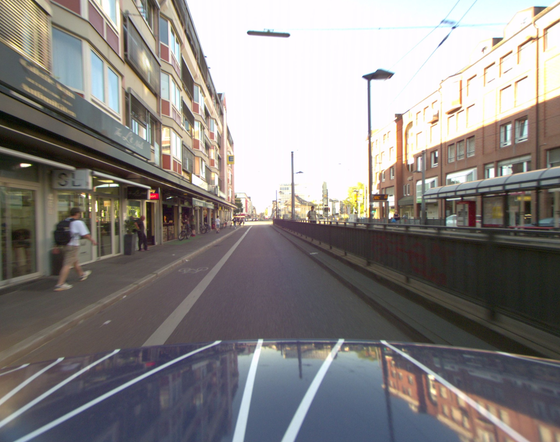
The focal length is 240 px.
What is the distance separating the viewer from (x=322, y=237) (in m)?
9.20

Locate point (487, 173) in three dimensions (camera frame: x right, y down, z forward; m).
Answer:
(20.19, -4.63, 25.38)

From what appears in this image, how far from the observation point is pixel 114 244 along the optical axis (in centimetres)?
848

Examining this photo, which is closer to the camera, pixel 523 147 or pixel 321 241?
pixel 321 241

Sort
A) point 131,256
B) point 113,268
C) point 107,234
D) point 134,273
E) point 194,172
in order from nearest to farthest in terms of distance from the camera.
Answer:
point 134,273 → point 113,268 → point 107,234 → point 131,256 → point 194,172

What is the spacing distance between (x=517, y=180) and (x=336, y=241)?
10.2 m

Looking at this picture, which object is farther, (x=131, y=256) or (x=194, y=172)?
(x=194, y=172)

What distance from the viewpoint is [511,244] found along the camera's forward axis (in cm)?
1130

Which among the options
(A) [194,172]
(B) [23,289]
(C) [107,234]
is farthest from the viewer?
(A) [194,172]

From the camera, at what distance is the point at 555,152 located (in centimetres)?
2012

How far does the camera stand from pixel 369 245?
537cm

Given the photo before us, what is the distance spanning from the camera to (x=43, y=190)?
17.8ft

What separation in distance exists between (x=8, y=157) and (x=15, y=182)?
0.83m

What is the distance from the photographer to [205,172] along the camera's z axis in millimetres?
21195

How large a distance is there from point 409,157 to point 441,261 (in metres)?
42.8

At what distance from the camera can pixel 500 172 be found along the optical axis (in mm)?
29592

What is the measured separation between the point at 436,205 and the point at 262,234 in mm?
27600

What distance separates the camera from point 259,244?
46.0 ft

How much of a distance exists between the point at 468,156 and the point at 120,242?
32.9m

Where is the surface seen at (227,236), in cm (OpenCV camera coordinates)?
(-466, 137, 2000)

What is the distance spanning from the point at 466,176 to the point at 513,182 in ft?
57.0

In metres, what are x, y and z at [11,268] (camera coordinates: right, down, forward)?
(-6.78, 1.19, 5.45)

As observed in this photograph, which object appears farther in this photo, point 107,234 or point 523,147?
point 523,147
